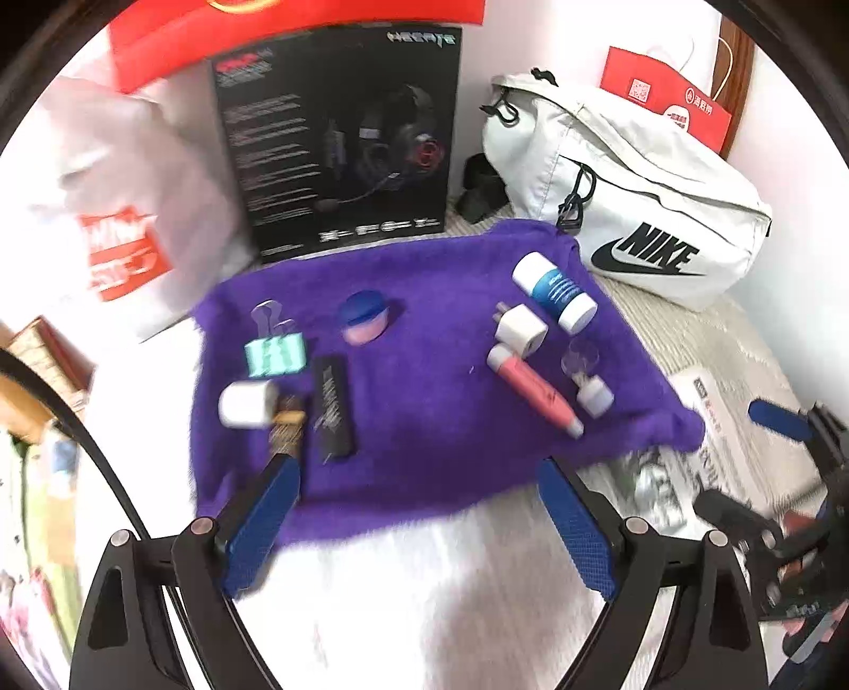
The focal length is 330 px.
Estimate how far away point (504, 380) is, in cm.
23.6
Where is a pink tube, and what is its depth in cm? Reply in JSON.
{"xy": [502, 360], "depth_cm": 23.2}
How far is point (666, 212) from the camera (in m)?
0.23
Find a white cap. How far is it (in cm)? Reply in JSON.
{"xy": [579, 312], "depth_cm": 23.6}
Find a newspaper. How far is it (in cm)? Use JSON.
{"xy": [656, 485], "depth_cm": 19.1}
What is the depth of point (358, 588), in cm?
16.0
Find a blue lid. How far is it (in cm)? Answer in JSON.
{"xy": [361, 308], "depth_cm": 23.6}
